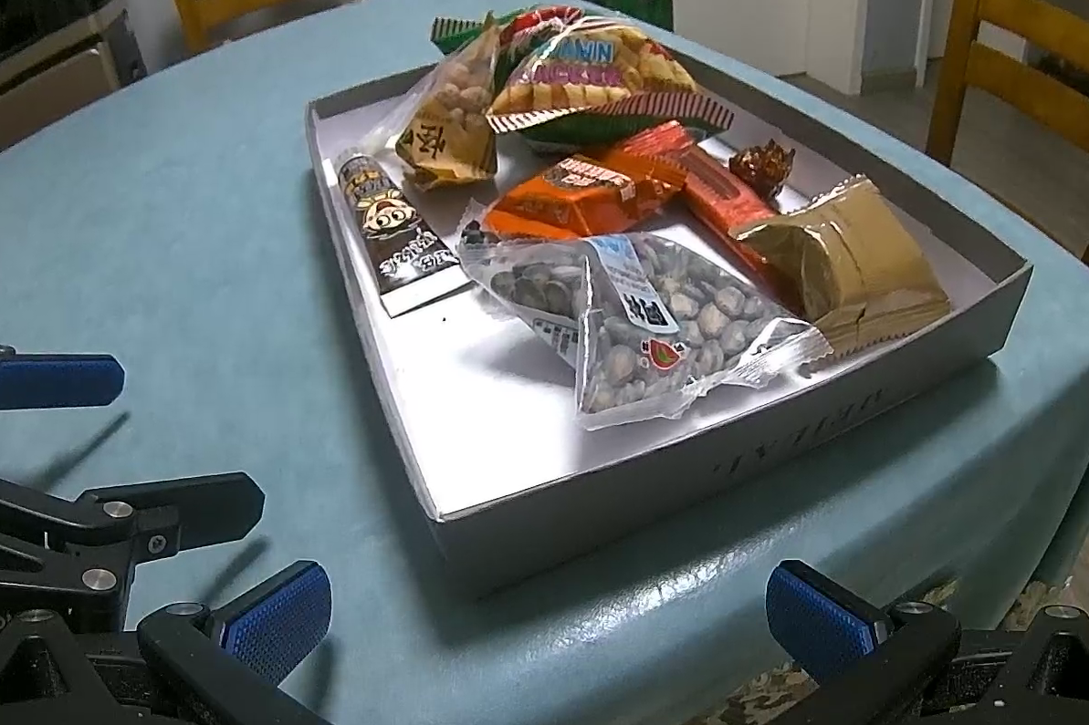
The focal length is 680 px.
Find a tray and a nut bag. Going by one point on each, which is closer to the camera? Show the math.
Tray: pixel (514, 505), depth ≈ 13.1 cm
Nut bag: pixel (651, 325), depth ≈ 17.4 cm
Depths: 13.1 < 17.4
Answer: tray
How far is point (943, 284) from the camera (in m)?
0.190
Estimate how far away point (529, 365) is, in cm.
20.4
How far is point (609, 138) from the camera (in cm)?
26.8
